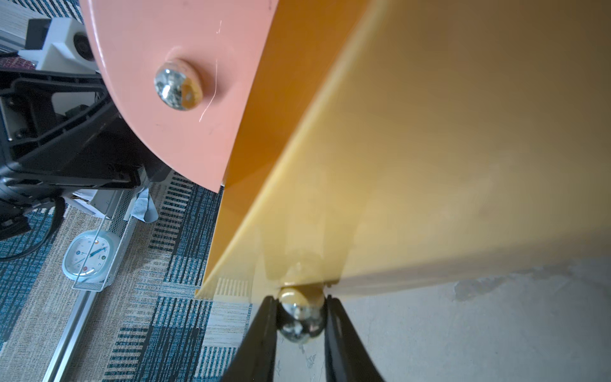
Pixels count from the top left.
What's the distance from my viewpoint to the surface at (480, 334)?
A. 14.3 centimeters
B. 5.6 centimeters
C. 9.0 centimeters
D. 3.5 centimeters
A.
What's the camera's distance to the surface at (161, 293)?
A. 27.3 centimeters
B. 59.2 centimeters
B.
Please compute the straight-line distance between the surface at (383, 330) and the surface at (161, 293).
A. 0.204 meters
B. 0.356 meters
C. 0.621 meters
C.
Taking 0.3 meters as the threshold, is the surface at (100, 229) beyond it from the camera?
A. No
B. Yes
B.
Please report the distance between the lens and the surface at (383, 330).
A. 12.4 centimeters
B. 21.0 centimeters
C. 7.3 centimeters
B.
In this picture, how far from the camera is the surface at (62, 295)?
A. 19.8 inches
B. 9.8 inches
A.
